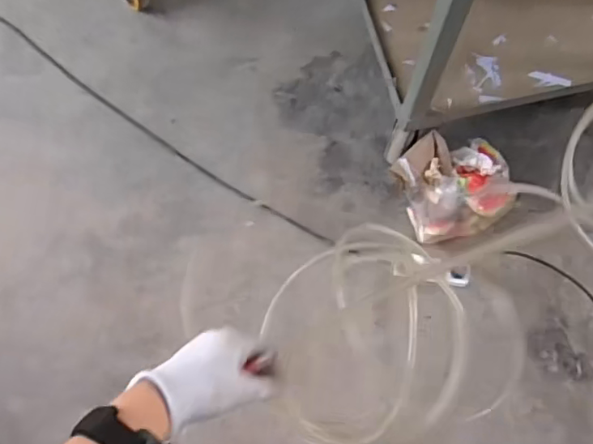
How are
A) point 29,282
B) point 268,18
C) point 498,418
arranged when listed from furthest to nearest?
1. point 268,18
2. point 29,282
3. point 498,418

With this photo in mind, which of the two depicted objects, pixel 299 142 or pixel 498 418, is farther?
pixel 299 142

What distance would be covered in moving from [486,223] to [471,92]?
325mm

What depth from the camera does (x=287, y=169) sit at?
145.9 centimetres

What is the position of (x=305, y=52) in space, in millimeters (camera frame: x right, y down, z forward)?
(24, -480, 1573)

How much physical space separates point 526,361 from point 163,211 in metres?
0.969

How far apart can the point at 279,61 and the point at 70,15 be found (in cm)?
66.2

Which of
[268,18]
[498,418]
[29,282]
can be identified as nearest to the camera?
[498,418]

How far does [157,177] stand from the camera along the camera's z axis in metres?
1.461

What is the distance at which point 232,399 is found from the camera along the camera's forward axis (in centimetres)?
43.8

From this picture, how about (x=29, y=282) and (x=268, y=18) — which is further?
(x=268, y=18)

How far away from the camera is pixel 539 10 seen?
1378 mm

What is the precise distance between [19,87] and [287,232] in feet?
2.830

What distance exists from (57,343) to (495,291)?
1124 mm

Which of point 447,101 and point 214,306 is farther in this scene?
point 214,306

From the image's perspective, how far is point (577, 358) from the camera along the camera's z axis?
4.333 ft

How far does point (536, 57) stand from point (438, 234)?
52.9 centimetres

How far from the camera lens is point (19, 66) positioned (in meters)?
1.566

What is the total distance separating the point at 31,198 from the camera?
1.448 metres

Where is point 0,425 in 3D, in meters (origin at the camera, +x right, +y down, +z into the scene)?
(-0.733, 0.504, 1.377)

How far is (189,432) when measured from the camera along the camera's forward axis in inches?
48.06

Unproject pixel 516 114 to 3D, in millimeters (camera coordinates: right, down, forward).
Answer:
(624, -304, 1577)

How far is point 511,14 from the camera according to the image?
136.7cm
